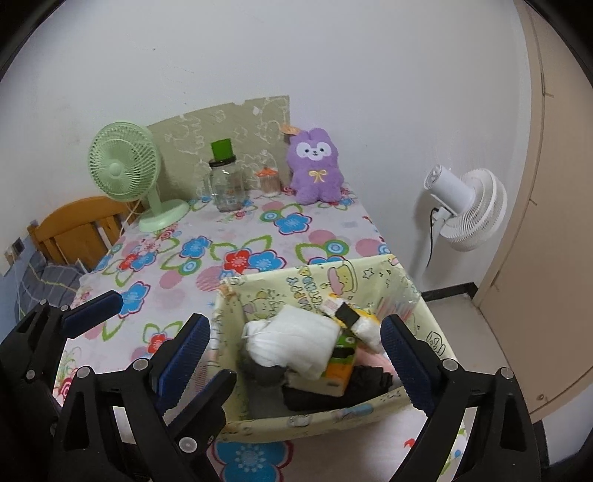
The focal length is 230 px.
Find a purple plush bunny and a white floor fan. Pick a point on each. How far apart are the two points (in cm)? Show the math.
Purple plush bunny: at (315, 166), depth ≈ 53.7 cm
White floor fan: at (466, 207), depth ≈ 52.8 cm
Offset in the image plane ≈ 46.8 cm
Depth offset = 53.7 - 52.8 = 0.9 cm
Straight-line distance = √(offset in the image plane² + depth offset²) = √(46.8² + 0.9²) = 46.8 cm
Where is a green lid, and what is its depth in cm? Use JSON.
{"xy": [222, 149], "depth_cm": 48.8}
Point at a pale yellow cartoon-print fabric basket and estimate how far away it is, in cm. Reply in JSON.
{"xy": [370, 281], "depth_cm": 25.3}
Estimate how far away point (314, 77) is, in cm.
49.0
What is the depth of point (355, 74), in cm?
47.9
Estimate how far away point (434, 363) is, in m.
0.07
